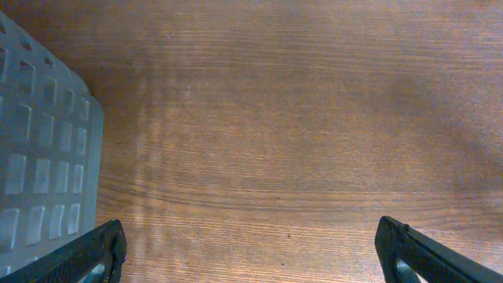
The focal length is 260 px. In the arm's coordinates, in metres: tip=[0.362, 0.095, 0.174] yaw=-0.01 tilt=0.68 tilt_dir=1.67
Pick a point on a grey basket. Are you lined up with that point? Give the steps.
Grey basket: at (51, 112)
Going straight down, the gripper lands at: (266, 211)
Error right in the picture ≈ -0.180 m
Error up in the picture ≈ 0.082 m
Picture right, in the arm's axes = (cos(yaw), sin(yaw)) = (cos(-0.01), sin(-0.01)) = (1.000, -0.010)
Picture up, in the arm's axes = (-sin(yaw), cos(yaw)) = (0.010, 1.000)
Move = error right * picture right + error up * picture up = -0.180 * (1.000, -0.010) + 0.082 * (0.010, 1.000) = (-0.179, 0.084) m
Target = tip + move = (0.362, 0.095) + (-0.179, 0.084) = (0.183, 0.179) m
Distance to move = sqrt((-0.179)^2 + 0.084^2) = 0.198 m
Lined up (within 0.02 m)? 0.198 >= 0.02, so no
